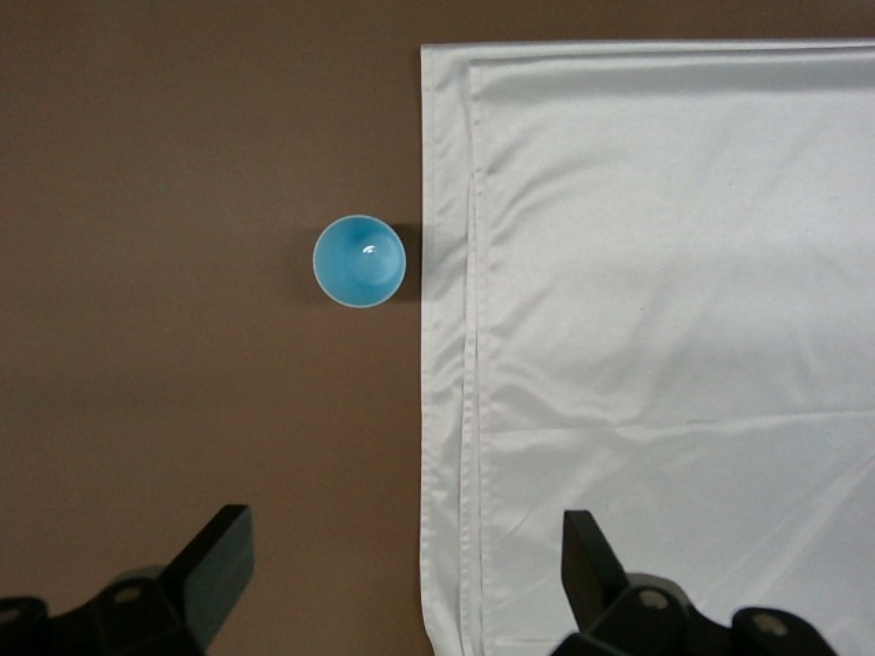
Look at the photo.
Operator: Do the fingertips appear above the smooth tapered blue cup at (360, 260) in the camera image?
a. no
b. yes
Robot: a. no
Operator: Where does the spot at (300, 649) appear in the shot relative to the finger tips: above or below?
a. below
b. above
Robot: a. below
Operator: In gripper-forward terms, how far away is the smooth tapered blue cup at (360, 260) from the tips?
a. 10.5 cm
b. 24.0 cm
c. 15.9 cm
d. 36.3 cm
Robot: d. 36.3 cm
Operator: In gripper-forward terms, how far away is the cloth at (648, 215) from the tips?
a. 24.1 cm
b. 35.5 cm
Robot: b. 35.5 cm
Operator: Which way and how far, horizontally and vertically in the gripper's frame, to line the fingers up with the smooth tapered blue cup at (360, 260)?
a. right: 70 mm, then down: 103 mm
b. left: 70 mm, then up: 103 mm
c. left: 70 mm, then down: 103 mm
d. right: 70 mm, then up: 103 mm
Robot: b. left: 70 mm, then up: 103 mm
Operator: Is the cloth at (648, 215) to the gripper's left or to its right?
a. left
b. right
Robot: b. right
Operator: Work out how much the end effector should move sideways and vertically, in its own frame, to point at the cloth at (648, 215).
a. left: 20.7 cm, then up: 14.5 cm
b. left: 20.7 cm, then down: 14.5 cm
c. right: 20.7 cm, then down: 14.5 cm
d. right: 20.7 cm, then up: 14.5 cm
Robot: d. right: 20.7 cm, then up: 14.5 cm
